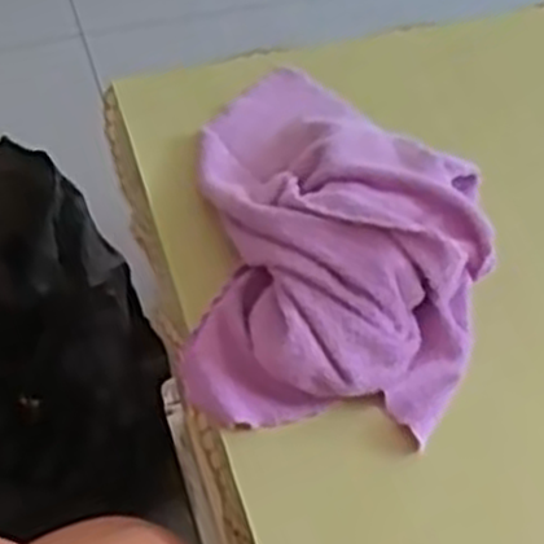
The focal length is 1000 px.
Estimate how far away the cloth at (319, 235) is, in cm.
57.5
